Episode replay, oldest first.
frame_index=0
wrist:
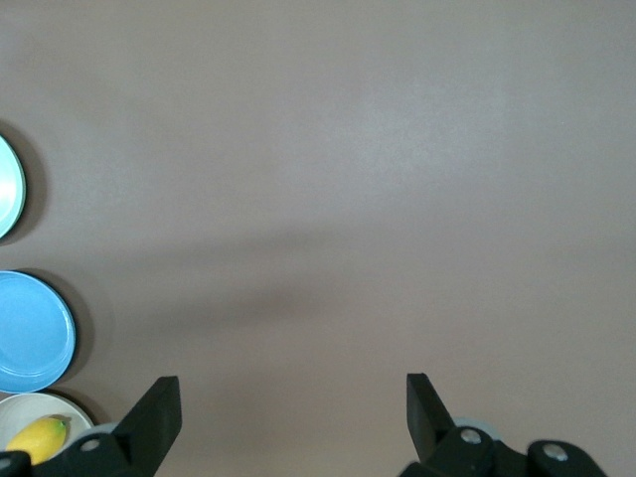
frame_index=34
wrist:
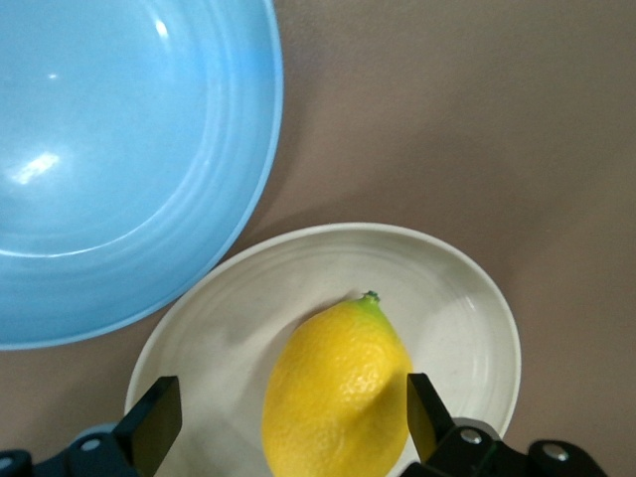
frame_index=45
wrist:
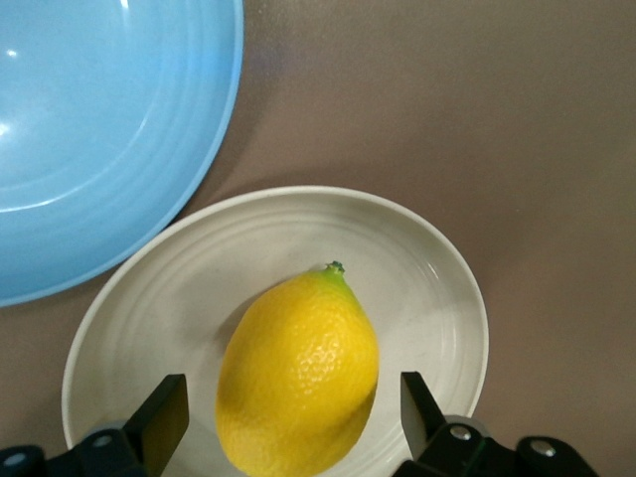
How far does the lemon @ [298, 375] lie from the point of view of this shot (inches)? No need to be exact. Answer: 5 inches.
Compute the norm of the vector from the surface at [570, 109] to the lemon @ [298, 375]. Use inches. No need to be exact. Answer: 7 inches.
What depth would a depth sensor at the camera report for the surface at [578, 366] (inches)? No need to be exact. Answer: 9 inches.
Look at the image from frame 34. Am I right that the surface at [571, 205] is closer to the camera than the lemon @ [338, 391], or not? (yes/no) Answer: No.
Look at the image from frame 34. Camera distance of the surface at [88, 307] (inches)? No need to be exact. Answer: 6 inches.
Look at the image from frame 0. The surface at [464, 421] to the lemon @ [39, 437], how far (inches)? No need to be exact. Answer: 25 inches.
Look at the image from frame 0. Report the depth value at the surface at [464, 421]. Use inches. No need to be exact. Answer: 23 inches.
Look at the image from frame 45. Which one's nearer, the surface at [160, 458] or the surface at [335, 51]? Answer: The surface at [160, 458].
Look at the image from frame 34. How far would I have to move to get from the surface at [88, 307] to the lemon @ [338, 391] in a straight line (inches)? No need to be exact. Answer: 4 inches.
